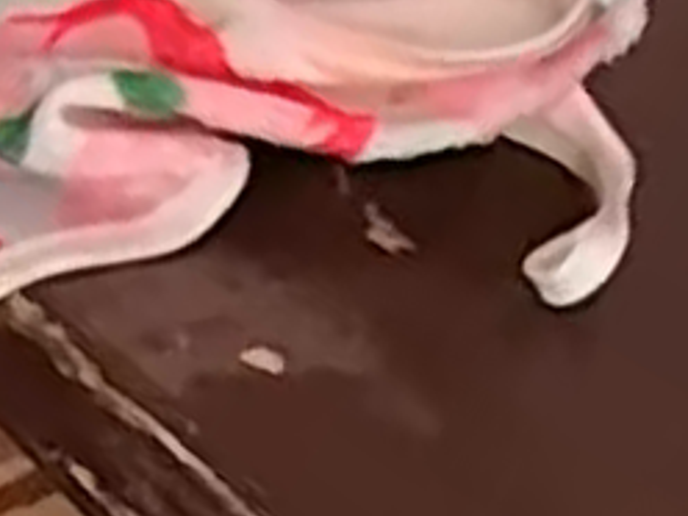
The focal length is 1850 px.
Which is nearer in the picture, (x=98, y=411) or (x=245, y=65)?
(x=98, y=411)

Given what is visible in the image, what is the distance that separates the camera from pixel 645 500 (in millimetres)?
276

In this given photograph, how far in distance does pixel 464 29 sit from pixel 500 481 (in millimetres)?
76

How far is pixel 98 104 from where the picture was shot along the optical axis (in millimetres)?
294

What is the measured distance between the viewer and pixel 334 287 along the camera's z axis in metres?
0.30

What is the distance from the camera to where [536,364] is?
298 mm

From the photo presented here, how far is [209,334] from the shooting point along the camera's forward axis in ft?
0.94

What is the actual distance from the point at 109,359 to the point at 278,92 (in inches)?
2.15

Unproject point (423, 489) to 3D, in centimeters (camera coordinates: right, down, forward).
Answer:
(1.1, 3.3, 27.0)

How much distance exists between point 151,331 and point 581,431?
6.7 centimetres

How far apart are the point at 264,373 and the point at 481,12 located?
74mm

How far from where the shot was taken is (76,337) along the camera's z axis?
28.3 cm

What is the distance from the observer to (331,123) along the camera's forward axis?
0.30m

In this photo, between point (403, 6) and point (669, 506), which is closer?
point (669, 506)

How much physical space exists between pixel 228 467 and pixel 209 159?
2.33 inches

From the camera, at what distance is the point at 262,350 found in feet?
0.93

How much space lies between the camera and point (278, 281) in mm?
301

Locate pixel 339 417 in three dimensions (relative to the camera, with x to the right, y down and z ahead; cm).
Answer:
(-0.1, 2.4, 27.8)

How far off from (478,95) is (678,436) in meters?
0.07

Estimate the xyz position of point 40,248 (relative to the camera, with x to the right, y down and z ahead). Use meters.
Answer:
(-0.048, -0.001, 0.293)
